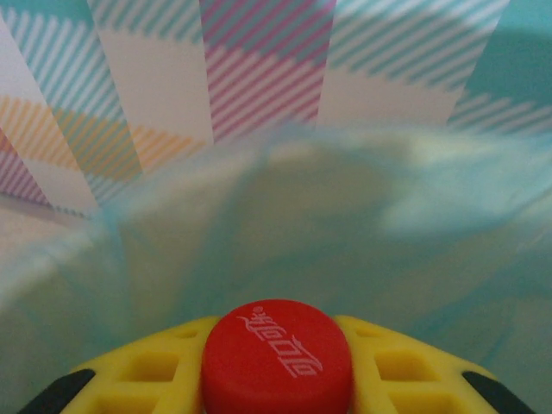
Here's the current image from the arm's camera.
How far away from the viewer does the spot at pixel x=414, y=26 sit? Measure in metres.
0.192 meters

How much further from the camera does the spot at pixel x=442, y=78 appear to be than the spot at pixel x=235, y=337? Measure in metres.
0.138 meters

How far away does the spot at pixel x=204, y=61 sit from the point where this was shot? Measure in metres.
0.247 meters

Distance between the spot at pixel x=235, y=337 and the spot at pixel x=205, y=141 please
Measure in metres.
0.255 meters

